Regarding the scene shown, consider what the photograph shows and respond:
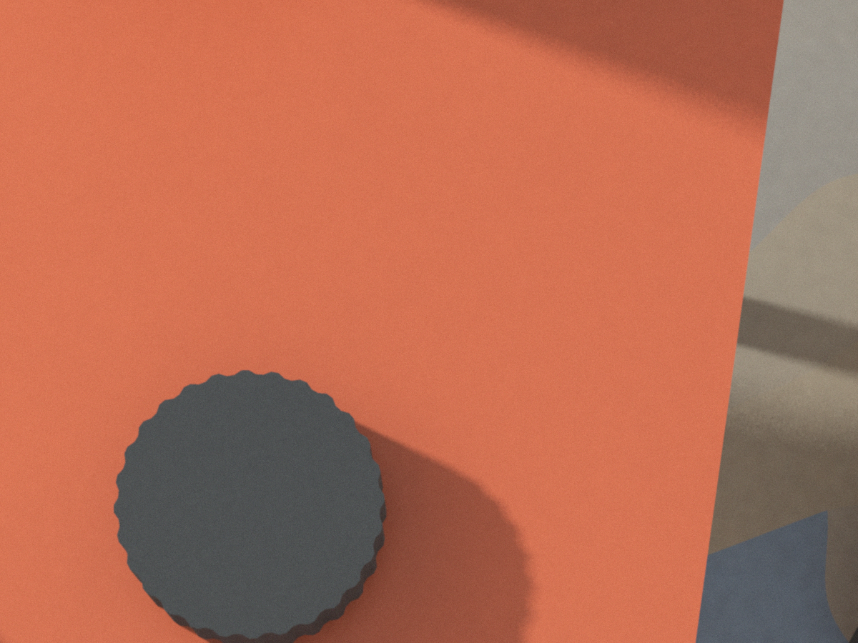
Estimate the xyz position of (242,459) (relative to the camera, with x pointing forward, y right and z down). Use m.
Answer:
(0.506, -0.026, 0.020)

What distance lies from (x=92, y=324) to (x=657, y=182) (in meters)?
0.086

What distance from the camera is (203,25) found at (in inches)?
21.05

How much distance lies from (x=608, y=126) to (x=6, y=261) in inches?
3.59

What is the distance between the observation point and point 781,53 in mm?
1204

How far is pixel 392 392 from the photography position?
52.5 centimetres

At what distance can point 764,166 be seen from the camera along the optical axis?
1198mm

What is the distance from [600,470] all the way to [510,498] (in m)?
0.014

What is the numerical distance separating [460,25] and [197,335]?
6.1 centimetres

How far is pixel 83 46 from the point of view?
0.534m

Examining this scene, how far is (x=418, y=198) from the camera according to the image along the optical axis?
53.0 cm

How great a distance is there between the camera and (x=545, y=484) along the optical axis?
1.713ft

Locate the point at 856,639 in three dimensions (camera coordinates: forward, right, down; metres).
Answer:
(1.137, 0.135, 0.101)

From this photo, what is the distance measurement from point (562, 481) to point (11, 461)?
0.080 meters

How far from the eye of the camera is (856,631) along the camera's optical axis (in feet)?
3.811

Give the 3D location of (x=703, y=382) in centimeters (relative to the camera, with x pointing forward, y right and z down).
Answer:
(52.4, 4.0, 0.9)

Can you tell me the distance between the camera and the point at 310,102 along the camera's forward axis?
1.747 ft

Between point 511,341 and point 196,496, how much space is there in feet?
0.177
